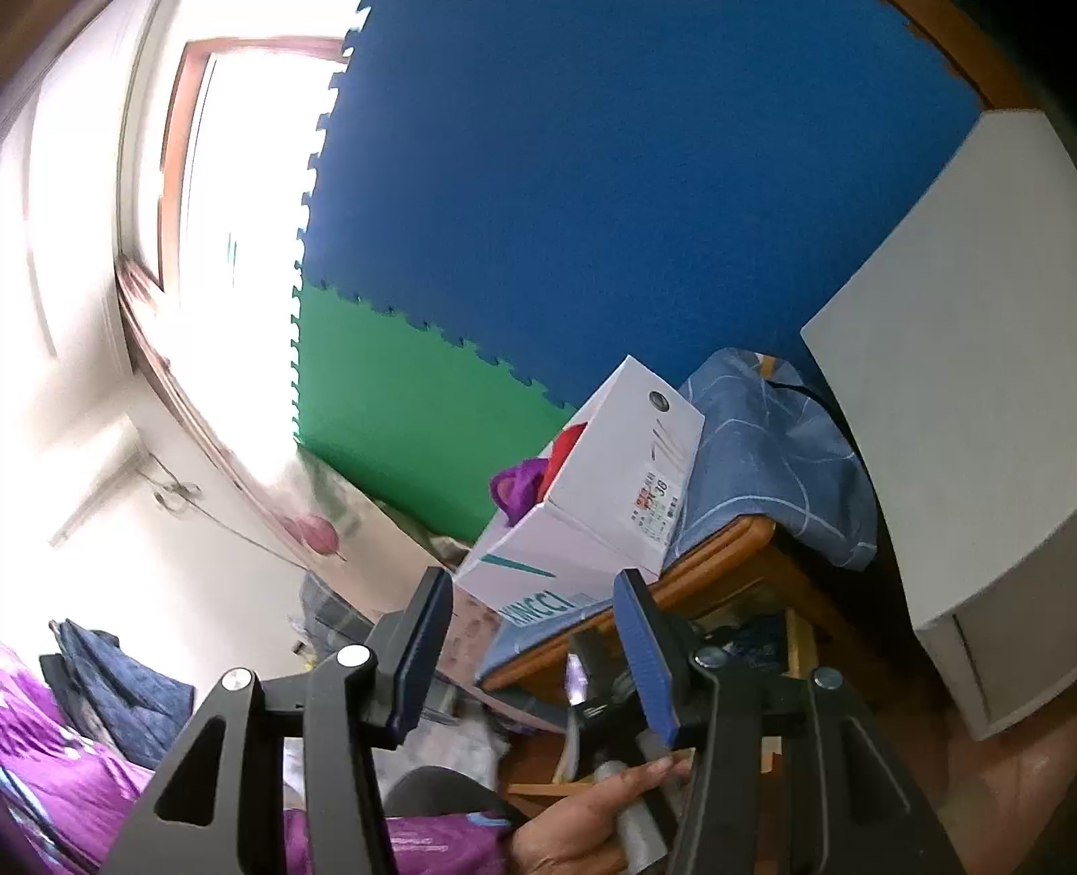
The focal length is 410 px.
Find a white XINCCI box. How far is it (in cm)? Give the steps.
Position in the image: (607, 515)
Edge pixels: (555, 478), (662, 563)
Span in the image = √((662 − 555)² + (563 − 478)²) = 137 px
Actual span ≈ 10.9 cm
Depth = focal length × actual span / span in the image = 410 × 10.9 / 137 = 32.6 cm
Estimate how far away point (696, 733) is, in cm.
6.3
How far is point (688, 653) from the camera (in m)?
0.081
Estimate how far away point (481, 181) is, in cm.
49.4
